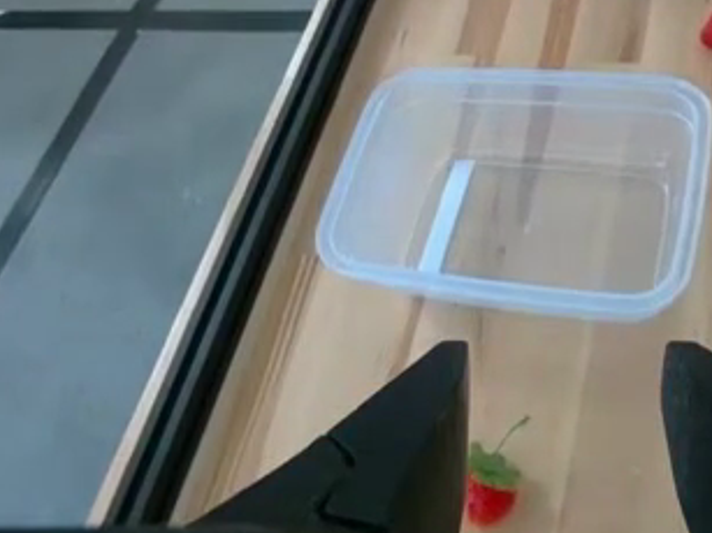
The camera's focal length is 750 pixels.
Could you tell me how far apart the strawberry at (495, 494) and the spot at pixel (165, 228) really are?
around 1.506 m
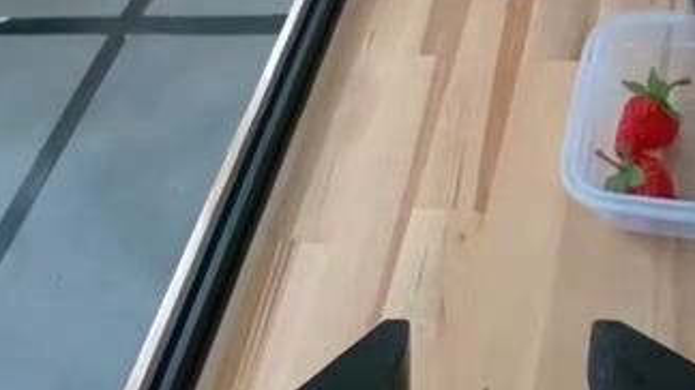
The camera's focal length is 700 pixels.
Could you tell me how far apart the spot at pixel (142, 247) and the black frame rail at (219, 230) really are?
around 1.309 m
